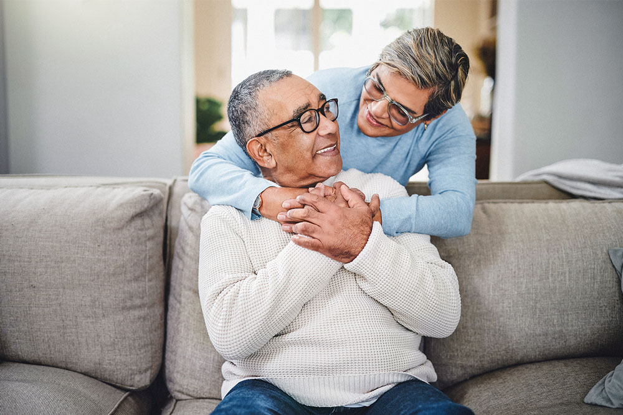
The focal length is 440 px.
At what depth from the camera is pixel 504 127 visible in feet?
11.8

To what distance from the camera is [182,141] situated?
334 cm

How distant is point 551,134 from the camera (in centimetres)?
347

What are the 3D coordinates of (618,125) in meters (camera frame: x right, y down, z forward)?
(2.45, -0.65, 3.48)

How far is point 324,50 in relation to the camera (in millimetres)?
6016

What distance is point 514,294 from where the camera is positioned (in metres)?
1.34

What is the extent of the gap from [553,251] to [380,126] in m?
0.67

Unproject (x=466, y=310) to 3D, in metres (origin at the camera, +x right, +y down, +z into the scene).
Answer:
(0.48, 0.32, 1.34)

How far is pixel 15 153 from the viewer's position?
127 inches

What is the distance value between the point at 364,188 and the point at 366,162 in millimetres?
149

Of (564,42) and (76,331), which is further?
(564,42)

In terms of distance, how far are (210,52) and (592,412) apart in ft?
19.6

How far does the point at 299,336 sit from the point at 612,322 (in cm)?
99

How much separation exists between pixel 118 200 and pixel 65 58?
2478mm

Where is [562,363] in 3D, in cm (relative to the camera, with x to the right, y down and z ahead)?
(76, 47, 132)

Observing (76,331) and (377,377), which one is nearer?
(377,377)

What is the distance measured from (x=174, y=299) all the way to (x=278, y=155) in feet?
1.91

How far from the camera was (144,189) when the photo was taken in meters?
1.39

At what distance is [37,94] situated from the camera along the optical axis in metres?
3.18

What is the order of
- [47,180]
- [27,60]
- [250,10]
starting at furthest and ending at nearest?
[250,10] → [27,60] → [47,180]

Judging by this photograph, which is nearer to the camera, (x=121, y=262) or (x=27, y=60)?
(x=121, y=262)

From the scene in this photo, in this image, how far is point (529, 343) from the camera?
1.32 metres

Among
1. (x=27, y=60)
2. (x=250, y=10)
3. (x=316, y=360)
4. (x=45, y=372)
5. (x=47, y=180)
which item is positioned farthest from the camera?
(x=250, y=10)
